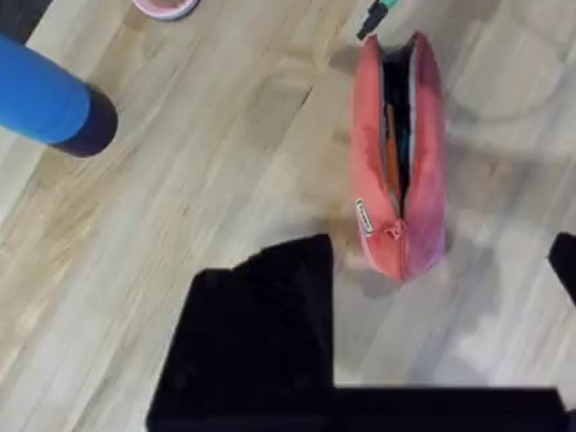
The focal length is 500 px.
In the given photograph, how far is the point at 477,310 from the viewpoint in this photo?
0.48 meters

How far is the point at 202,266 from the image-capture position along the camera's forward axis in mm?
531

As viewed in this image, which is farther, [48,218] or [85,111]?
[48,218]

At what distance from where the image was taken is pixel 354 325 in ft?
1.64

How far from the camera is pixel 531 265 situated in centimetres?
48.2

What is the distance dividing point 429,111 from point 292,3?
0.730 feet

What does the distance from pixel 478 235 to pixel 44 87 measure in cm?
42.7

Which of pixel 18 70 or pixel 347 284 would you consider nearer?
pixel 18 70

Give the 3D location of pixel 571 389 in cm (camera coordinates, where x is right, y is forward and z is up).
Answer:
(27.7, 46.5, -16.9)

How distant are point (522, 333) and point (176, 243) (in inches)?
14.40

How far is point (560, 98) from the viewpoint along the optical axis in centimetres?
49.6

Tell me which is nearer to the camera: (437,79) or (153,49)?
(437,79)

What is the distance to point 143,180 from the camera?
1.806 ft

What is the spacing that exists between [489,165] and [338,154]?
15.8 centimetres

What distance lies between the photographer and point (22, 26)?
1.54m

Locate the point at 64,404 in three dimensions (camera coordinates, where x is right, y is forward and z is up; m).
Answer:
(-0.229, 0.535, -0.194)

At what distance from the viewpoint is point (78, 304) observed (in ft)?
1.79

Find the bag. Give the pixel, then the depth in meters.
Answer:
(401,153), 0.446 meters
